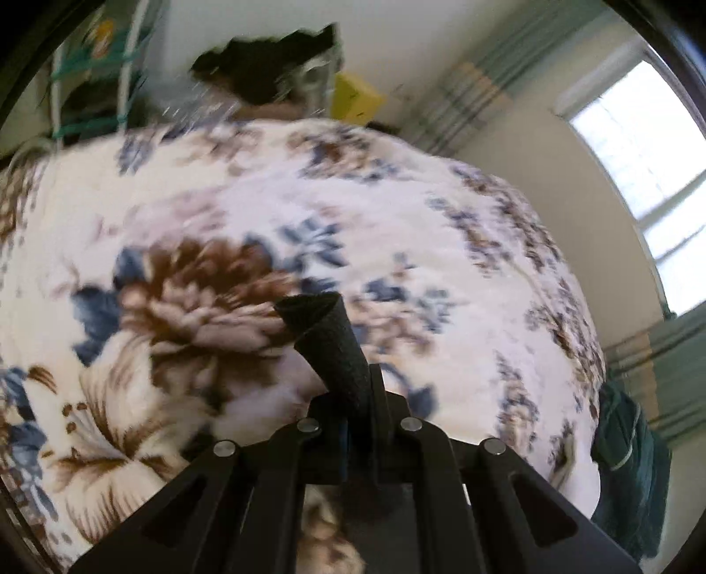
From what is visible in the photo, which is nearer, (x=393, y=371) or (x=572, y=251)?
(x=393, y=371)

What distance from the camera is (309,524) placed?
0.498 ft

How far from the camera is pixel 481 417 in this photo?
0.951 ft

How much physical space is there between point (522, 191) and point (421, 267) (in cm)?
99.3

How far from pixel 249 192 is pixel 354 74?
1.060 meters

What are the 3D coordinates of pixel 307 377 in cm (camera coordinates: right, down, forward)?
(-3.7, 6.3, 20.7)

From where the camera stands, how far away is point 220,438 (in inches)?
5.99

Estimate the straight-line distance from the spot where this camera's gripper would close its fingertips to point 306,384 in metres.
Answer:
0.089

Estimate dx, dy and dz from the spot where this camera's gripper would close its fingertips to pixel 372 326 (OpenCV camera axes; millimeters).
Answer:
(19, -7, 135)

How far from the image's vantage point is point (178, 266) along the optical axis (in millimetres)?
186

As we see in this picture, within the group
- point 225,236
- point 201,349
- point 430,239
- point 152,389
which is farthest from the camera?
point 430,239

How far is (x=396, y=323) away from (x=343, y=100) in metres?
0.840

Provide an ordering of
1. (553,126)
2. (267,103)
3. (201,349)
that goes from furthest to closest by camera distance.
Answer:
1. (553,126)
2. (267,103)
3. (201,349)

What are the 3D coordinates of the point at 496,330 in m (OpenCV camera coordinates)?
(0.209, 0.047, 0.357)

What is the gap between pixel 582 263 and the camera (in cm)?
84.4

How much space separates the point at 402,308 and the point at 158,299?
24.3 cm

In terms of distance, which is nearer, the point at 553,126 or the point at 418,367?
the point at 418,367

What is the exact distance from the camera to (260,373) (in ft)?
0.621

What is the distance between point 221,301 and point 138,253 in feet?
0.290

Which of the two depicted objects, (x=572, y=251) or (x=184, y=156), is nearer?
(x=184, y=156)

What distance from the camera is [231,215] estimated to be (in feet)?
0.765

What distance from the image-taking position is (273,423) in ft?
0.582

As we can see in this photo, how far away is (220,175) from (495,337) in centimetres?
41.2

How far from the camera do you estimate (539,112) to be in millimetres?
749

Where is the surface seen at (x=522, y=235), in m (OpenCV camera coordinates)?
(0.409, -0.152, 0.556)

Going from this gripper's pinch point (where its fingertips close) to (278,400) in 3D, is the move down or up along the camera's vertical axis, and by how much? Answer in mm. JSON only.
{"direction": "down", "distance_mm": 42}

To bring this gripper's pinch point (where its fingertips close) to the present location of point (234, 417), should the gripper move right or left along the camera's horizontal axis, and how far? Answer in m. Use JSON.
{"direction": "left", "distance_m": 0.084}
